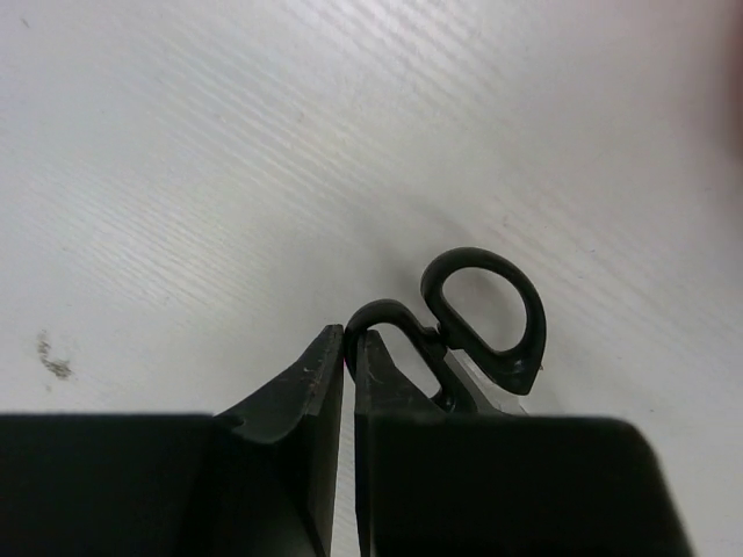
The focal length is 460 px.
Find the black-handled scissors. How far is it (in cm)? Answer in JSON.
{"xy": [512, 368], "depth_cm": 16.3}
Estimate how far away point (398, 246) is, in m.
0.176
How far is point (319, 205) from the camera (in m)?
0.172
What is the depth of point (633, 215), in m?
0.170
